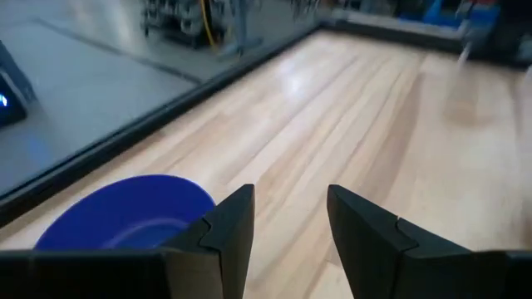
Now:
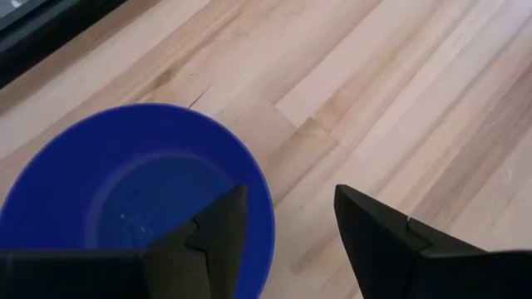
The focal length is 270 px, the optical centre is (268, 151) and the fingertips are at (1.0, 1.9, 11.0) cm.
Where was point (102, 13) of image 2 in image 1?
[113, 156]
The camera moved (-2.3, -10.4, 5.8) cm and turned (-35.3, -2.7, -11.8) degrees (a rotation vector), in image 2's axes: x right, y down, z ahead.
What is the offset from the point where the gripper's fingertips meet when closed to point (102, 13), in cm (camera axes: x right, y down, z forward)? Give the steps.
In image 1: (113, 156)
Lens distortion: small
Corrected for the turn = (113, 156) rotated by (35.3, 2.7, 11.8) degrees = (116, -71)
Shift in y = -71 − 13 = -84 px
Pixels from centre = -71 − 151 = -222 px
Depth = (focal length × move down − pixels from centre × move ahead) ÷ shift = (270 × (-10.4) − (-222) × 5.8) ÷ (-84) = (-2808 − (-1287.6)) ÷ (-84) = -1520.4 ÷ (-84) = 18.1 cm
Right of the camera ≈ -11.3 cm
Down from the camera ≈ -9.4 cm
From the fingertips = (right, down, depth) − fingertips = (-11.3, -9.4, 18.1) − (1.0, 1.9, 11.0) = (-12.3, -11.3, 7.1) cm
Would the fingertips close on that exact spot? no
